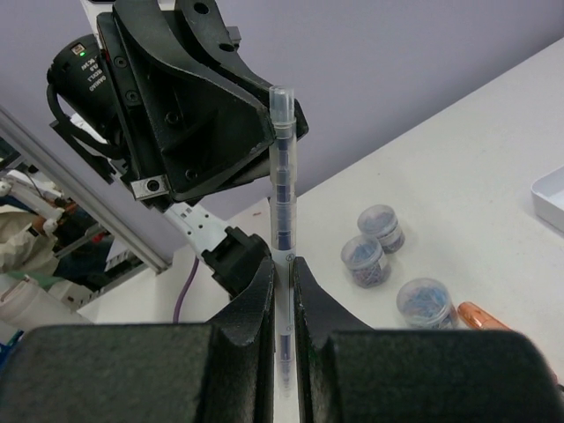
Check: the spot at [322, 184] nearer than 300 millimeters to camera? Write 1 for yes and 0 for no. -> 0
Check: the spot at [549, 249] nearer than 220 millimeters to camera? Write 1 for yes and 0 for no. -> 0
Check: the spot at [63, 253] nearer than 800 millimeters to camera? Write 1 for yes and 0 for no. -> 0
Check: the spot at [535, 153] nearer than 1000 millimeters to camera? Write 1 for yes and 0 for no. -> 1
Check: the spot at [157, 296] nearer than 2000 millimeters to camera? Write 1 for yes and 0 for no. -> 1
